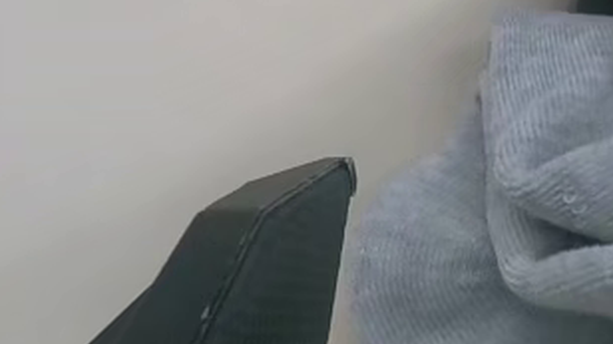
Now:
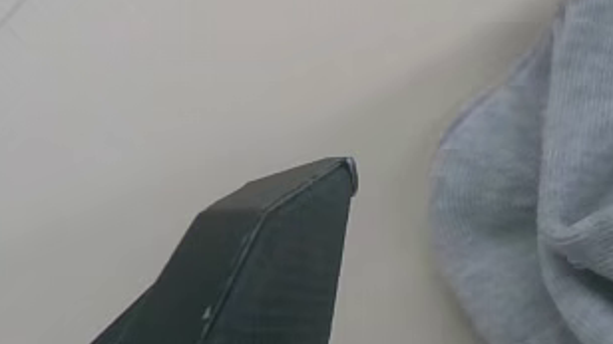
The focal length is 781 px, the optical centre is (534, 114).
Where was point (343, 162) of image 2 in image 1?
on the gripper
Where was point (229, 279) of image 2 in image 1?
on the gripper
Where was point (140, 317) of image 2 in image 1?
on the gripper
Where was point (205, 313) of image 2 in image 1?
on the gripper
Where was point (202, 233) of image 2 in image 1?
on the gripper
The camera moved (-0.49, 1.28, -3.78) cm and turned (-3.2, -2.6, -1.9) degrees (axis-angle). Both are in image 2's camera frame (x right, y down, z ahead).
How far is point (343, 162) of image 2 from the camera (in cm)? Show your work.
Match in image 1: it moves with the camera, so can't triangulate
Depth ≈ 9.7 cm
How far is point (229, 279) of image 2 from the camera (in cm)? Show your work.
Match in image 1: it moves with the camera, so can't triangulate
Depth ≈ 6.6 cm
